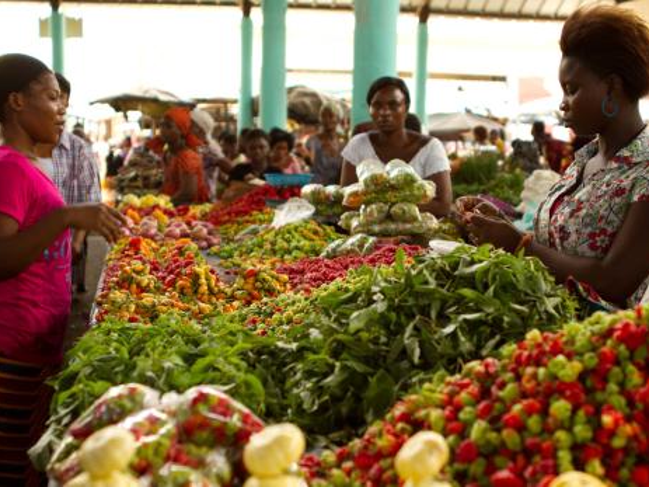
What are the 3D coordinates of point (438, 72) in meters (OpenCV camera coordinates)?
(3.37, -5.08, 26.46)

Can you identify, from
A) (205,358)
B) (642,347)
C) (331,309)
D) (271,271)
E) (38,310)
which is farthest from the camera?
(271,271)

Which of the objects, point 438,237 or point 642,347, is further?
point 438,237

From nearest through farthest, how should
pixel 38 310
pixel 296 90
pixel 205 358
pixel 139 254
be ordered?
pixel 205 358, pixel 38 310, pixel 139 254, pixel 296 90

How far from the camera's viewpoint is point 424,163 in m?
5.26

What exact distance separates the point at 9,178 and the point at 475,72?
24410 mm

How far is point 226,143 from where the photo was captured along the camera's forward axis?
44.1ft

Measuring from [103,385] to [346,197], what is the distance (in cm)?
304

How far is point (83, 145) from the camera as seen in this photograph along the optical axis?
5886 millimetres

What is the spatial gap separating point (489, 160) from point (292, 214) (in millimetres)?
4507

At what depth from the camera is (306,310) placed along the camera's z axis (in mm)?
2931

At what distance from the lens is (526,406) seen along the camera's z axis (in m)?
1.58

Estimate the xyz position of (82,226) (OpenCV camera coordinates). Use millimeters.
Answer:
(-768, -53, 2809)

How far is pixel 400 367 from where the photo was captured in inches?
86.8

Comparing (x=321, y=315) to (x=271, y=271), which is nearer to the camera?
(x=321, y=315)

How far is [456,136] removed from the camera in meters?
22.1

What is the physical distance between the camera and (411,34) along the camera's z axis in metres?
25.5

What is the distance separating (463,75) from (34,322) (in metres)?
24.7

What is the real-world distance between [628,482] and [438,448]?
0.34 metres

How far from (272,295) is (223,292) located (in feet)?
0.85

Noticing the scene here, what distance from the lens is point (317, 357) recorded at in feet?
7.50

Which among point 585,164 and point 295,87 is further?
point 295,87

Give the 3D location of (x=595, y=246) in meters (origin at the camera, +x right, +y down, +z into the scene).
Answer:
(0.81, 0.01, 2.67)
